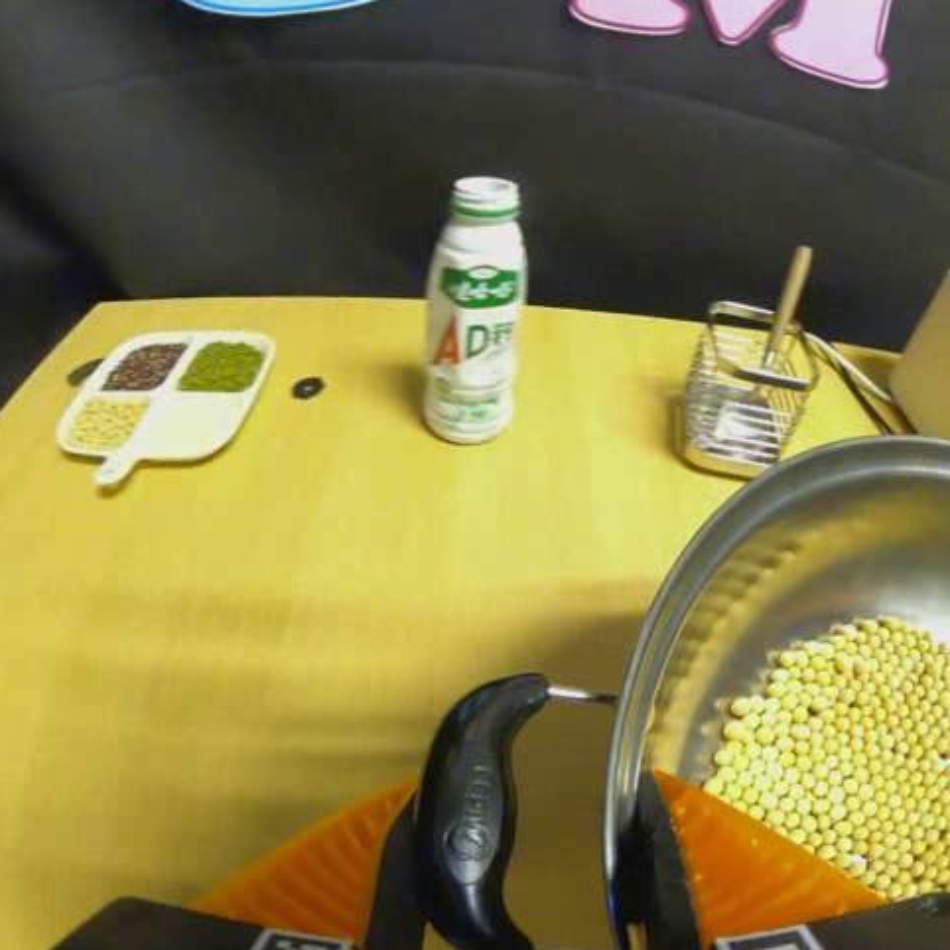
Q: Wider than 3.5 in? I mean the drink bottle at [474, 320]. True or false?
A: False
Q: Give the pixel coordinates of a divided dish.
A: [164, 393]
